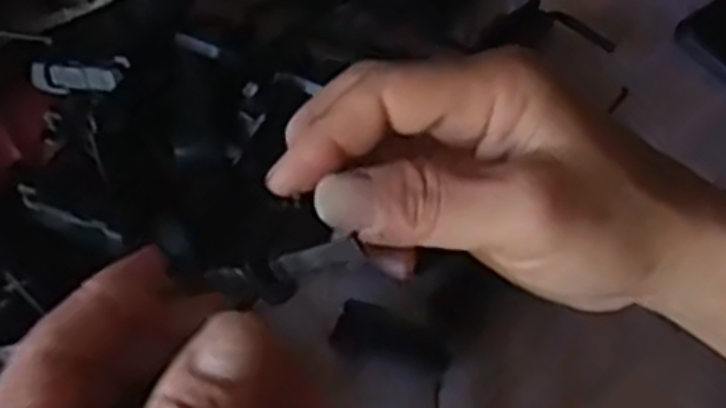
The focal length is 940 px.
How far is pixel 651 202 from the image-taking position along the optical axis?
26.7 cm

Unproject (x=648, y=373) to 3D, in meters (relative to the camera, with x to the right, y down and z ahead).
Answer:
(0.116, 0.069, 0.376)

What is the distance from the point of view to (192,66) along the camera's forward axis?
1.418ft

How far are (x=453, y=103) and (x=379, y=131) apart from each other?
23 mm

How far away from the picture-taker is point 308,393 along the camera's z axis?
0.383 m

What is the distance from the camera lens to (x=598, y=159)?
265mm

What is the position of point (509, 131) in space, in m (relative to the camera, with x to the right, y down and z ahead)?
(0.043, -0.021, 0.275)

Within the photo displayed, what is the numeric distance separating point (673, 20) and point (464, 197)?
0.284 m

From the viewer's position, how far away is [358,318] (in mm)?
385

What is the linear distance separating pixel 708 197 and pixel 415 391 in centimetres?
15.3

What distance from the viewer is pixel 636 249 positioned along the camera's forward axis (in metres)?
0.269

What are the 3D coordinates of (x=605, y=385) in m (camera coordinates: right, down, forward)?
(0.098, 0.073, 0.376)

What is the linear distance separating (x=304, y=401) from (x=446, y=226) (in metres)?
0.142

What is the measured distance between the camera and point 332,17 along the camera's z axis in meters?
0.486

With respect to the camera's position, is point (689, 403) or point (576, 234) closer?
point (576, 234)

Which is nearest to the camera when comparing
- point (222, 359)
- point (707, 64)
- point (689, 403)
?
point (222, 359)

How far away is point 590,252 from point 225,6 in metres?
0.285

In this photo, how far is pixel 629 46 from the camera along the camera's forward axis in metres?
0.484

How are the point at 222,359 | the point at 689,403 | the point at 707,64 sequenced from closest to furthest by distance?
the point at 222,359, the point at 689,403, the point at 707,64

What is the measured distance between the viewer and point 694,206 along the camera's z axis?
27.3 cm

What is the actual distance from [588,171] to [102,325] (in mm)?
142

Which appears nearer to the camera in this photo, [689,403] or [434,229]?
[434,229]
